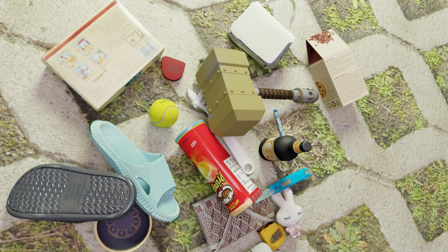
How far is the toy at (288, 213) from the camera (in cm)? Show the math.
Edges: (278, 192), (298, 236)
Physical size across the view ~ 12.1 cm
Size in the image = sqrt((298 - 278)**2 + (236 - 192)**2) = 48 px
Focal length ~ 320 px
Depth = focal length * physical size / size in the image = 320 * 12.1 / 48 = 80.7 cm
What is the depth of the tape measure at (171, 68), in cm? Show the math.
Edges: (160, 62), (184, 70)
Physical size across the view ~ 5.9 cm
Size in the image = sqrt((184 - 160)**2 + (70 - 62)**2) = 25 px
Depth = focal length * physical size / size in the image = 320 * 5.9 / 25 = 75.5 cm
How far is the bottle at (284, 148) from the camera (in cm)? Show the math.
Edges: (258, 148), (311, 148)
Physical size across the view ~ 12.3 cm
Size in the image = 311 - 258 = 53 px
Depth = focal length * physical size / size in the image = 320 * 12.3 / 53 = 74.3 cm
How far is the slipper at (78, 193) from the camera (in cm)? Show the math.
Edges: (11, 189), (135, 198)
Physical size across the view ~ 24.8 cm
Size in the image = sqrt((135 - 11)**2 + (198 - 189)**2) = 124 px
Depth = focal length * physical size / size in the image = 320 * 24.8 / 124 = 64.0 cm
